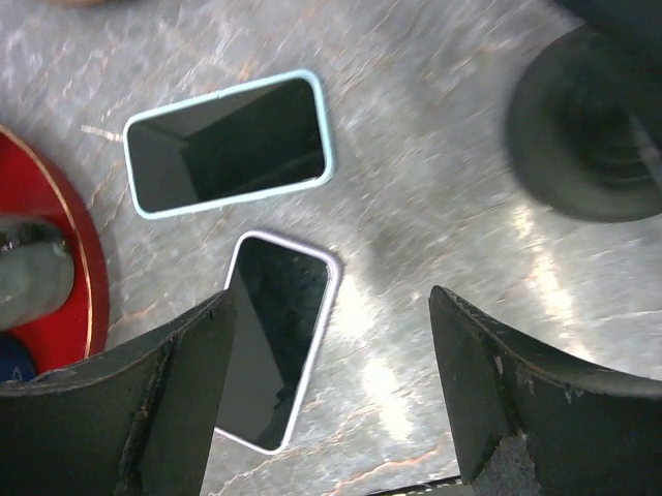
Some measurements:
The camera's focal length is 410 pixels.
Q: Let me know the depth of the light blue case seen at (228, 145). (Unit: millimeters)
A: 277 mm
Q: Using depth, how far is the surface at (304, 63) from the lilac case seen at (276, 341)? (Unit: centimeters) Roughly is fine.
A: 19 cm
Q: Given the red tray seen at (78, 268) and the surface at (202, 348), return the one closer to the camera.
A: the surface at (202, 348)
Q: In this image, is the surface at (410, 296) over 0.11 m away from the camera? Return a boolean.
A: true
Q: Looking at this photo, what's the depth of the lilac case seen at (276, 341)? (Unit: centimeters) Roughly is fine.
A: 28 cm
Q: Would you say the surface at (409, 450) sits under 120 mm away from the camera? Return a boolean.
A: false
